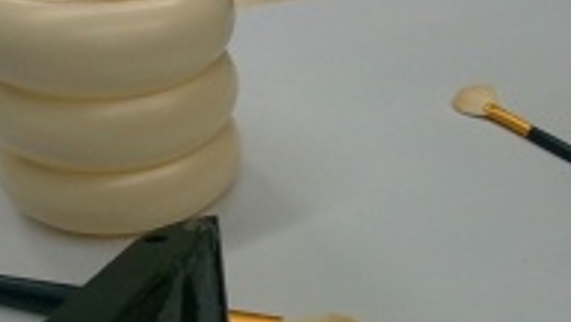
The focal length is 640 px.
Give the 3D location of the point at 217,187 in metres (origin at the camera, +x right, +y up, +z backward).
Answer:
(-0.028, -0.012, -0.293)

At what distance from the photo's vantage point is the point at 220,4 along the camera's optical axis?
0.265 metres

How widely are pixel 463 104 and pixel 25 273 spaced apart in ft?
0.835

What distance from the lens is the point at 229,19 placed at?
0.270 metres

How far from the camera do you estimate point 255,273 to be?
0.871 ft

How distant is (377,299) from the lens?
251mm

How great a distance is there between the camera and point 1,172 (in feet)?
0.930

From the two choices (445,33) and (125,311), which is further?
(445,33)

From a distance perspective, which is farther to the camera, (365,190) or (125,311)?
(365,190)

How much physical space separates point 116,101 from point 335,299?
11.0 centimetres

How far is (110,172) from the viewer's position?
0.874 feet

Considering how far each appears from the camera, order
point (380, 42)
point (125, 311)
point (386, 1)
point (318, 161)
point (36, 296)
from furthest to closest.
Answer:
point (386, 1) → point (380, 42) → point (318, 161) → point (36, 296) → point (125, 311)

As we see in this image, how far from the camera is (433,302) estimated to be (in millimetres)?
250

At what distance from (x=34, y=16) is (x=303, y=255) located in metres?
0.131

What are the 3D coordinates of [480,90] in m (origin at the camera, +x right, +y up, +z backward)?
(0.124, 0.046, -0.398)

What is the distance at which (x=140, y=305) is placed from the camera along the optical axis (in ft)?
0.255

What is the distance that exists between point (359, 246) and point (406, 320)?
4.7 centimetres

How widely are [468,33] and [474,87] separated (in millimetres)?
107

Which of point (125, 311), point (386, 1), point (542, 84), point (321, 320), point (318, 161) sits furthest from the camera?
point (386, 1)

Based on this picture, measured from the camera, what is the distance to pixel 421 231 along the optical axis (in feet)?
0.946

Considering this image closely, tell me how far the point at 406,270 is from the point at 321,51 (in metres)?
0.230

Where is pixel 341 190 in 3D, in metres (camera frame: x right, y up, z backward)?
(0.028, -0.015, -0.316)

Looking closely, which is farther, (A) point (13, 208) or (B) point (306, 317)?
(A) point (13, 208)
